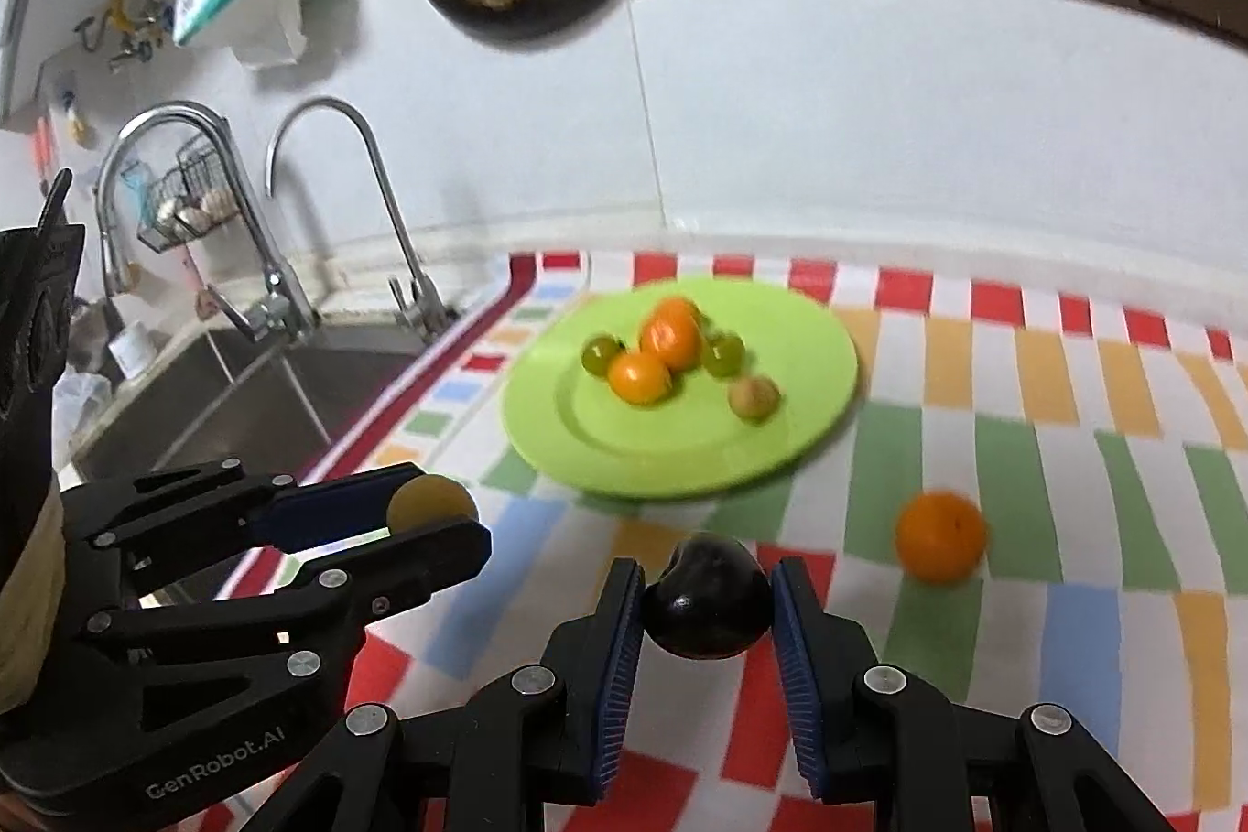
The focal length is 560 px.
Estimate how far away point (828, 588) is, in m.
0.23
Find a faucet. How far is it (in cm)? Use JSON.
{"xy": [426, 311], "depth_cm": 47.7}
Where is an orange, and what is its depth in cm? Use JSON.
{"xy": [939, 534], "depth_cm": 21.2}
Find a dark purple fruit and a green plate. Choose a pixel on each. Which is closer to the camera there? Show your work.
Dark purple fruit: pixel (710, 604), depth ≈ 10.6 cm
Green plate: pixel (569, 426), depth ≈ 32.7 cm
Comparison: 10.6 < 32.7
Closer to the camera: dark purple fruit
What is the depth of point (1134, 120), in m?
0.28
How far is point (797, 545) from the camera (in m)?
0.25
